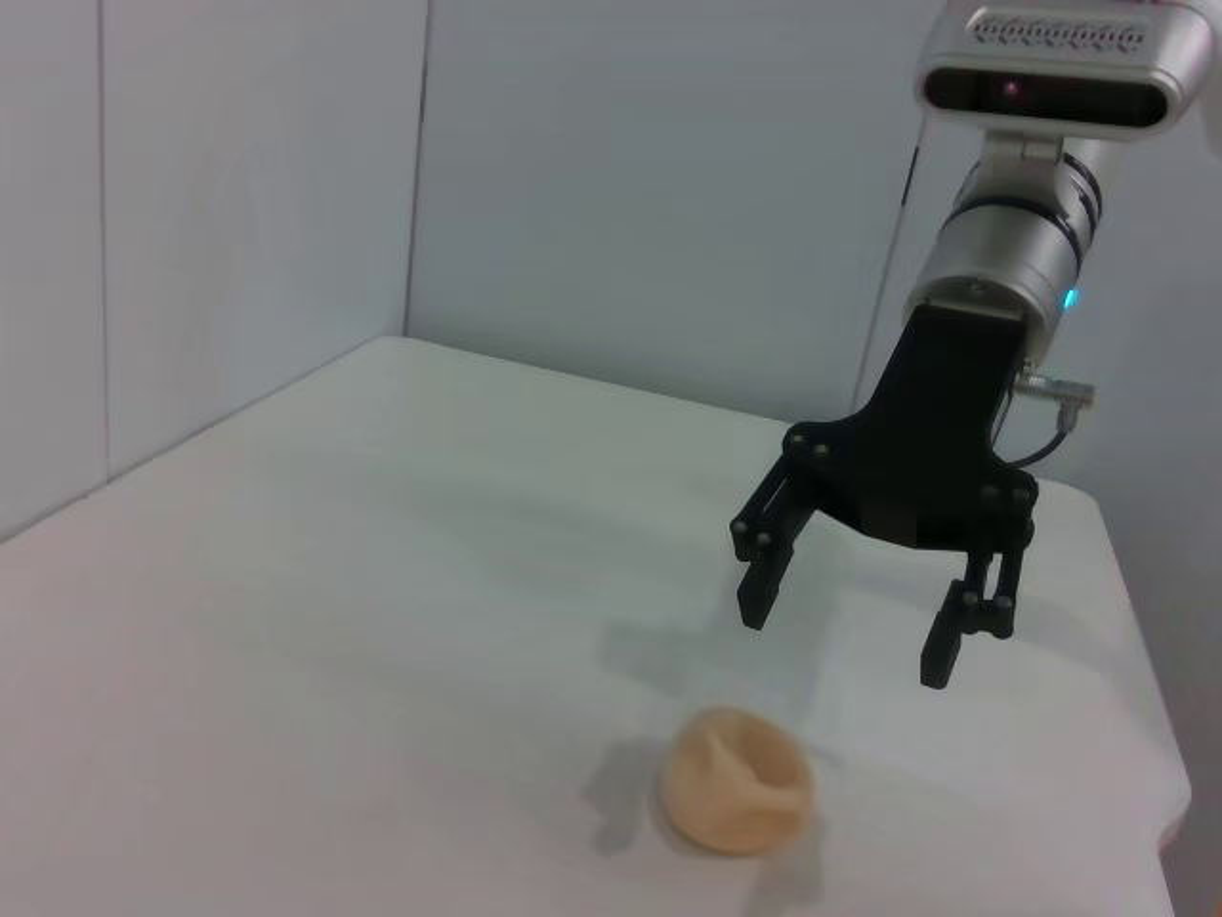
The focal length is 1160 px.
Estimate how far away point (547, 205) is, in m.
0.960
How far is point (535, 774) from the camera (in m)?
0.490
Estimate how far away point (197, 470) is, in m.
0.700
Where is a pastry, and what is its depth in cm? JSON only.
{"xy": [739, 780], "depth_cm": 45.1}
